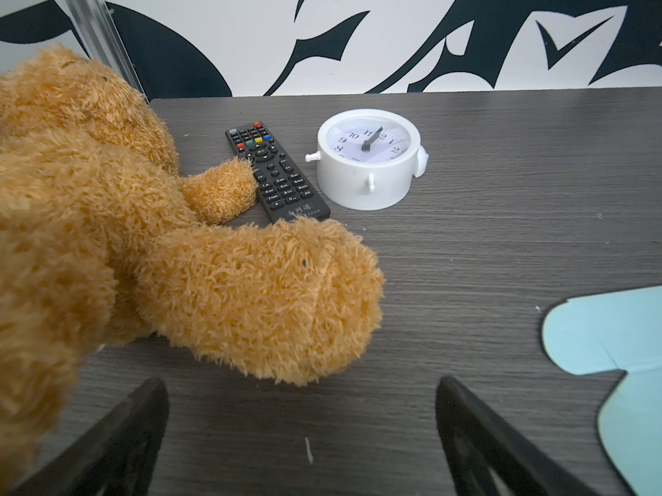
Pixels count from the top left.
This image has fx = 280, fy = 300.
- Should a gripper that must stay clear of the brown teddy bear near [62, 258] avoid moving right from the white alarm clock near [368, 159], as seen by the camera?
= no
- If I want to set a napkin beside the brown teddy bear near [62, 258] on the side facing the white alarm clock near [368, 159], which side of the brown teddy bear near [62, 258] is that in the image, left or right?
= right
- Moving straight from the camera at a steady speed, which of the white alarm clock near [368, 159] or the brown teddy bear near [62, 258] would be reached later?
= the white alarm clock
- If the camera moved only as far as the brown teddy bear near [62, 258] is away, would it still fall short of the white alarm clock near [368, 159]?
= yes
